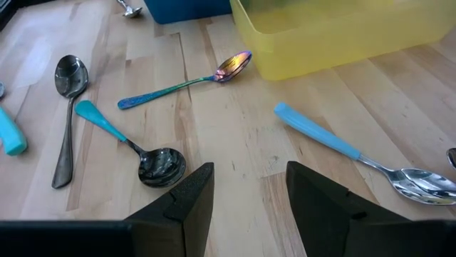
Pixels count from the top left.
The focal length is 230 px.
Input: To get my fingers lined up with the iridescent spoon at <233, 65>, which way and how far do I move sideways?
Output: left 0.3 in
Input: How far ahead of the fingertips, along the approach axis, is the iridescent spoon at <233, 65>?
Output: approximately 7.6 in
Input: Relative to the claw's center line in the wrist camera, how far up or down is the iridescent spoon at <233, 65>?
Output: up 1.4 in
